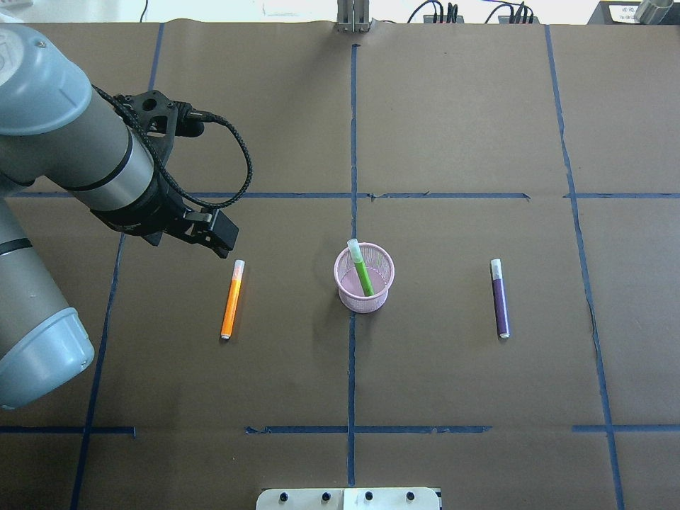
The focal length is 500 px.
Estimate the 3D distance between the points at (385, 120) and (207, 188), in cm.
35.9
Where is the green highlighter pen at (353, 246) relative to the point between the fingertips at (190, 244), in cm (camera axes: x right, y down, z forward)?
20.1, 0.1, 13.5
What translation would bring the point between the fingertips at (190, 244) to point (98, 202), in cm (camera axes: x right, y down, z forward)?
-1.3, -3.3, -19.1
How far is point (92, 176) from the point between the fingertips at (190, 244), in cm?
23.0
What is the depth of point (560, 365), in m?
0.79
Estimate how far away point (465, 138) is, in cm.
94.2
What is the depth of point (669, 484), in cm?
73.5
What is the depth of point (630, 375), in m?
0.79
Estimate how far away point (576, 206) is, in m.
0.90
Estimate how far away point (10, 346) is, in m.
0.35
